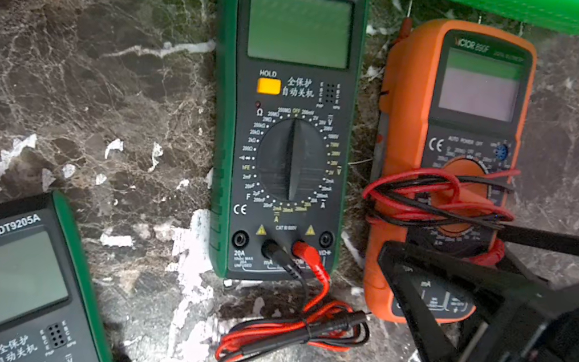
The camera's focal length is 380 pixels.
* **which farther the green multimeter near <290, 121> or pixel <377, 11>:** Pixel <377, 11>
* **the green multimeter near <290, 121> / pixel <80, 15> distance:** 0.127 m
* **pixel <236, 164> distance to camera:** 0.211 m
